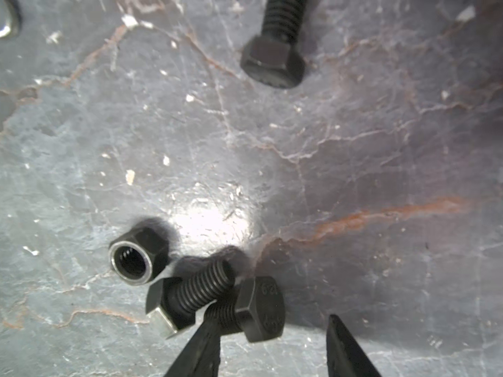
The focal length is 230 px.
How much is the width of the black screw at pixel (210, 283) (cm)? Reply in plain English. In reality, the black screw at pixel (210, 283) is 1.2cm wide.
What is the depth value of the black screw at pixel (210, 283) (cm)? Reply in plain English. From where the picture was taken, the black screw at pixel (210, 283) is about 9.4cm away.
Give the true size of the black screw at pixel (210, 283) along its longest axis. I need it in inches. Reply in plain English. At full length, the black screw at pixel (210, 283) measures close to 1.1in.
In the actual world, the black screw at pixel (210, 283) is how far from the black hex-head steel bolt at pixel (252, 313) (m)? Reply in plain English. A string stretched from the black screw at pixel (210, 283) to the black hex-head steel bolt at pixel (252, 313) would measure 0.021m.
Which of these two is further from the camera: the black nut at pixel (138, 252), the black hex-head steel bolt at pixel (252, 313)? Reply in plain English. Out of the black nut at pixel (138, 252) and the black hex-head steel bolt at pixel (252, 313), the one further from the camera is the black nut.
